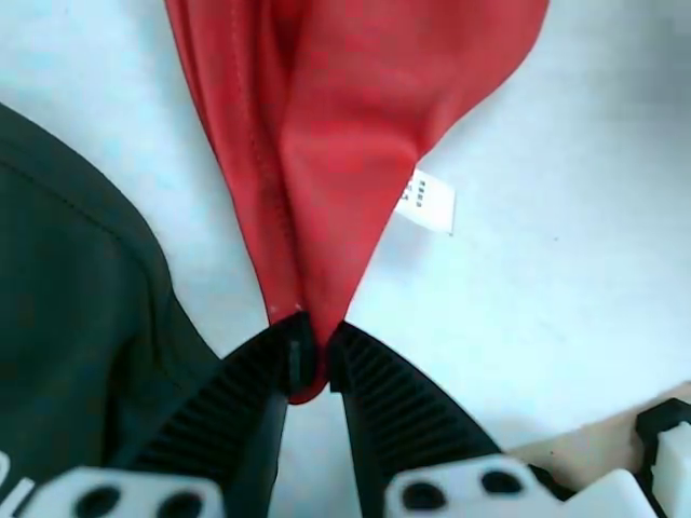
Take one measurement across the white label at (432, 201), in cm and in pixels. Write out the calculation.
True size: about 1.4 cm
Endpoints: (421, 225), (443, 181)
Apparent size = sqrt((443 - 421)^2 + (225 - 181)^2) = 49 px
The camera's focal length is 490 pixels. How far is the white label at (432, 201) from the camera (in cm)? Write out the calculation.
Distance = focal length * true size / apparent size = 490 * 1.4 / 49 = 14.0 cm
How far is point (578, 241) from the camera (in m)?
0.143
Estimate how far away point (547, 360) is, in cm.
15.8
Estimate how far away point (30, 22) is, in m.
0.130
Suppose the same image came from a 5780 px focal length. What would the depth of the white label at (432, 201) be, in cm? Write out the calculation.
Distance = focal length * true size / apparent size = 5780 * 1.4 / 49 = 165.1 cm
